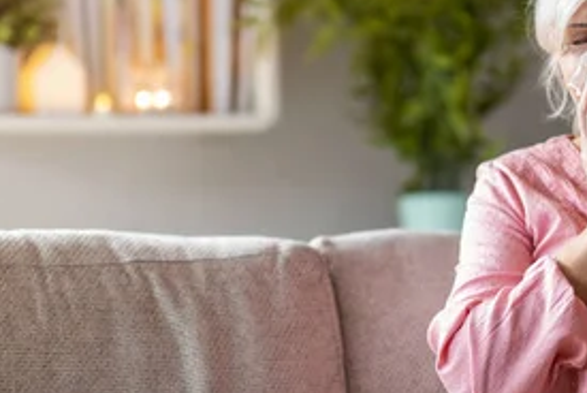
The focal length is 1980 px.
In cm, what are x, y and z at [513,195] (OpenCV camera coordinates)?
(28, 0, 249)

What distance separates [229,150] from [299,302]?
1.24 metres

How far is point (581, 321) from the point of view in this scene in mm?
2284

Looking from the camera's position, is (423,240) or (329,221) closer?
(423,240)

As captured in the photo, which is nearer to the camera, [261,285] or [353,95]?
[261,285]

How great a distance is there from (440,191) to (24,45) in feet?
2.76

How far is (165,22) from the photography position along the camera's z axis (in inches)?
138

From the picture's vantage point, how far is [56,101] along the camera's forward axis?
11.2 ft

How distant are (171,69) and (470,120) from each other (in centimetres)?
57

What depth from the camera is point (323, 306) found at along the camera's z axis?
265cm

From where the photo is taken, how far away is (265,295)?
2608mm

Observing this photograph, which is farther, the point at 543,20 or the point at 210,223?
the point at 210,223

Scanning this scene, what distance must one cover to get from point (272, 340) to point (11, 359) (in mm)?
350

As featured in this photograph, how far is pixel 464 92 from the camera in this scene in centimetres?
362

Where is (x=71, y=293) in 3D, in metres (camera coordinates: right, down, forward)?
(-0.28, 0.12, 2.50)

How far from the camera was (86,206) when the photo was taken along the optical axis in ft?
12.2

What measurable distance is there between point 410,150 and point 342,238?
92cm

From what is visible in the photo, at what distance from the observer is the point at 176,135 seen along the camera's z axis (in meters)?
3.79

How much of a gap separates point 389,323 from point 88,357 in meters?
0.45

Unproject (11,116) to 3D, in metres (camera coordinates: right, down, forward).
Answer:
(-0.47, -0.14, 3.36)

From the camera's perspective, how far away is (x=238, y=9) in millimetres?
3562
